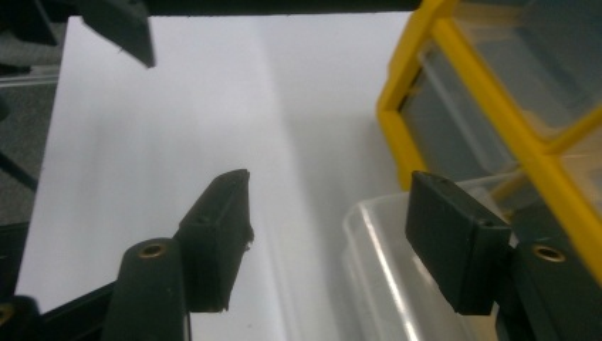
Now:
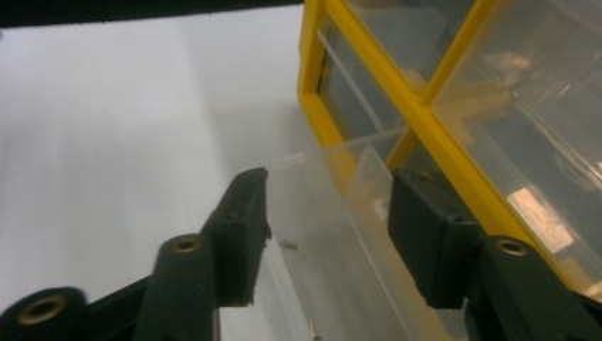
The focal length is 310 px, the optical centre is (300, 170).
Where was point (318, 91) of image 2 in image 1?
[400, 109]
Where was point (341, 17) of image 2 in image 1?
[452, 44]
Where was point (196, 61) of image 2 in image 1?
[275, 63]
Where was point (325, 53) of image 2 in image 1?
[420, 74]
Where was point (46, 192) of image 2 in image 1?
[135, 181]
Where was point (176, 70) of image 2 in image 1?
[256, 71]
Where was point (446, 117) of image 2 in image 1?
[577, 171]
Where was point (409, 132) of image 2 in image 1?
[522, 177]
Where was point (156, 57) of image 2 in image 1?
[237, 56]
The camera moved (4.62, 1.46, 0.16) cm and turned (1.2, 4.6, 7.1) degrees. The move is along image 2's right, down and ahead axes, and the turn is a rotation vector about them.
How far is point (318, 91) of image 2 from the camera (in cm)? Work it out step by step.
Match in image 1: (400, 109)
Lens distortion: small
With the camera's turn undone = (400, 109) rotated by (-1.2, -4.6, -7.1) degrees = (365, 107)
Shift in x = 365 - 318 = 47 px
Pixels from centre = 365 - 300 = 65 px
Depth = (focal length × move right - pixels from centre × move ahead) / shift = (310 × 4.62 - 65 × 0.16) / 47 = (1432.2 - 10.4) / 47 = 1421.8 / 47 = 30.3 cm
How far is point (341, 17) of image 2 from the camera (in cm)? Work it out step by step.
Match in image 1: (452, 44)
Lens distortion: small
With the camera's turn undone = (452, 44) rotated by (-1.2, -4.6, -7.1) degrees = (406, 40)
Shift in x = 406 - 341 = 65 px
Pixels from centre = 406 - 300 = 106 px
Depth = (focal length × move right - pixels from centre × move ahead) / shift = (310 × 4.62 - 106 × 0.16) / 65 = (1432.2 - 16.96) / 65 = 1415.24 / 65 = 21.8 cm
